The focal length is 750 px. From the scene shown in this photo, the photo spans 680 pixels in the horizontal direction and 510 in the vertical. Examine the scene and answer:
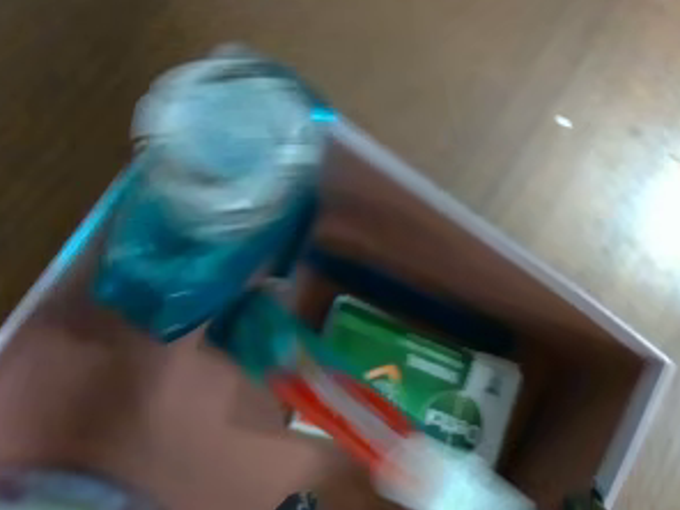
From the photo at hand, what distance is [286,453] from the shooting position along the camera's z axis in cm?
31.8

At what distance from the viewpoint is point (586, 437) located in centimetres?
28.1

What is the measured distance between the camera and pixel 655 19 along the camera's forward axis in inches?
15.33

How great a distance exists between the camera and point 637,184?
0.372 metres

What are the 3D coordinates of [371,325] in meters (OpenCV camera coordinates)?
(0.013, 0.029, 0.305)

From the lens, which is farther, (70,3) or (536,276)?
(70,3)

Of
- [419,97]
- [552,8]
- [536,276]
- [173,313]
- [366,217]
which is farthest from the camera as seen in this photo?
[552,8]

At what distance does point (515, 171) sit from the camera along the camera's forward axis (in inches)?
14.13

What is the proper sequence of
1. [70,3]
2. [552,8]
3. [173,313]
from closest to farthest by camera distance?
1. [173,313]
2. [70,3]
3. [552,8]

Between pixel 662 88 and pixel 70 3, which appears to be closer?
pixel 70 3

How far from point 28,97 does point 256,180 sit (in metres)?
0.204

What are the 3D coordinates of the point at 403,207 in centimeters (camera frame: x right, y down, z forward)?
(2.4, -1.7, 27.4)

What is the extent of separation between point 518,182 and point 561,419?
0.117m

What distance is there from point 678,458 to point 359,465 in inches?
6.50

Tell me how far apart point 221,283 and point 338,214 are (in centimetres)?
12.5

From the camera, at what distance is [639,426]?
0.254 meters

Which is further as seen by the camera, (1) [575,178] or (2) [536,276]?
(1) [575,178]

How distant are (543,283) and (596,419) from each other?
0.208 ft

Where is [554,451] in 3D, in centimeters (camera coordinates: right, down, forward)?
(8.9, 8.1, 29.9)

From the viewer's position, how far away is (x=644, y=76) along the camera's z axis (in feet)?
1.254

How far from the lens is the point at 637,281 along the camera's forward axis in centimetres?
36.4

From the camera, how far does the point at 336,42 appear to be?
13.73 inches

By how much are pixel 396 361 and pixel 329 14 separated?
16.4cm
